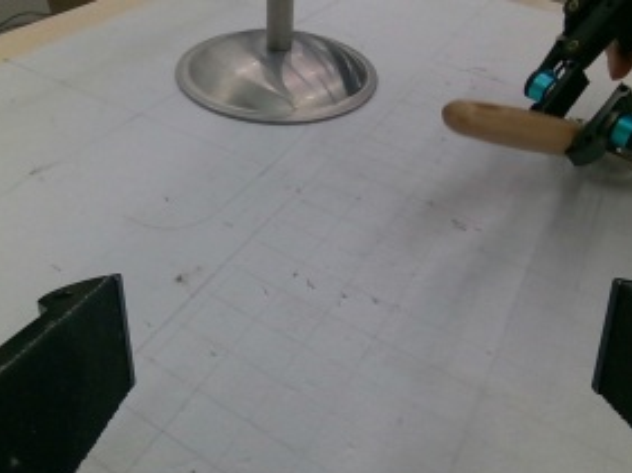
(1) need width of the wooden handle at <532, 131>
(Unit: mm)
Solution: 16 millimeters or so.
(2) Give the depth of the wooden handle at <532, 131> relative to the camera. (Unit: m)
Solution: It's roughly 0.233 meters from the lens.
